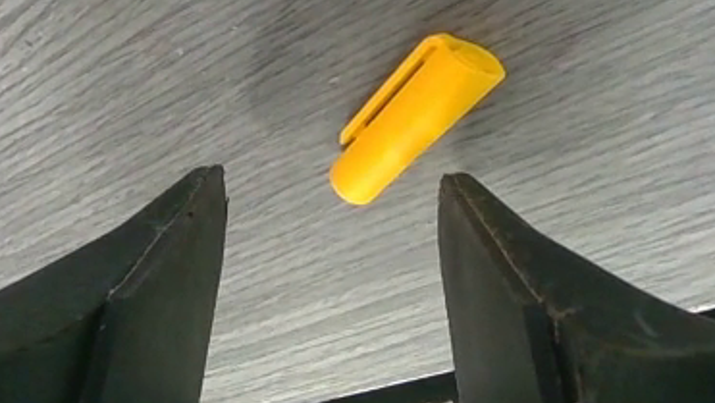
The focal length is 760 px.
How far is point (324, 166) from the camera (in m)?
0.164
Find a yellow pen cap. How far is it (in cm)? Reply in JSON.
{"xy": [450, 74], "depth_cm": 13.6}
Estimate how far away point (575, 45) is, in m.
0.136
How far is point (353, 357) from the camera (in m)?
0.193
